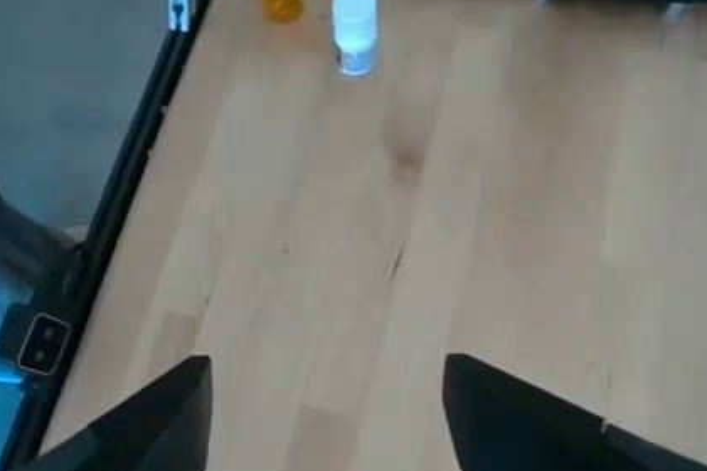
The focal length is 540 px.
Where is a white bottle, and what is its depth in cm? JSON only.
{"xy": [352, 27], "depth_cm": 42.5}
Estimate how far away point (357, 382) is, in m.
0.407
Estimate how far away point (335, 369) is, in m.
0.412
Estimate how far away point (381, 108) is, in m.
0.468
